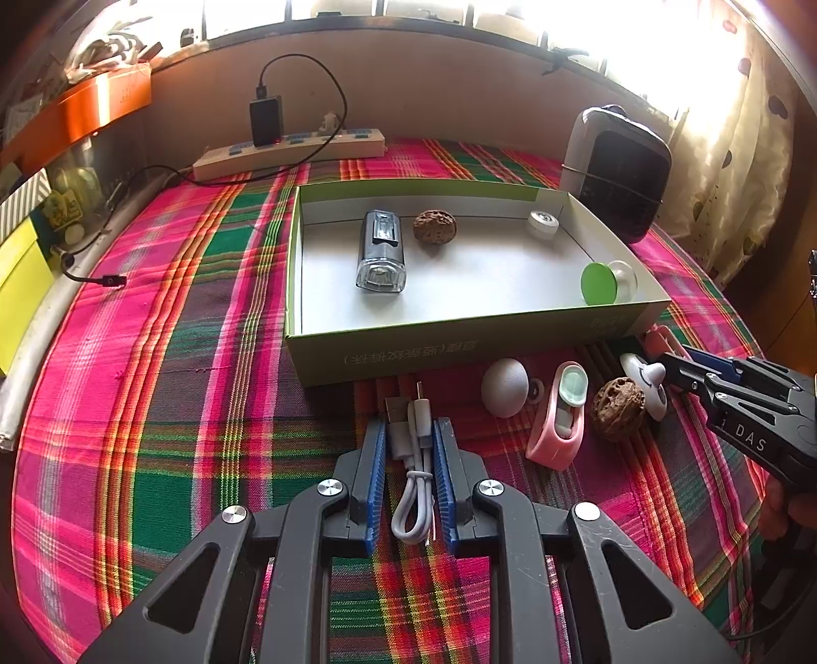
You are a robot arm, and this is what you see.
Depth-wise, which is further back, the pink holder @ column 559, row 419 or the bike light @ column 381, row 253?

It would be the bike light.

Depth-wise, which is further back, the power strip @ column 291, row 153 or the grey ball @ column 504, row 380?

It would be the power strip.

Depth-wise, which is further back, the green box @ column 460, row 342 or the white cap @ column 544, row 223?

It would be the white cap.

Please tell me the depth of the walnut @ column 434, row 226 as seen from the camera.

It's roughly 20.0 cm from the lens.

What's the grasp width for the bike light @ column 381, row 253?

Probably around 2.5 cm.

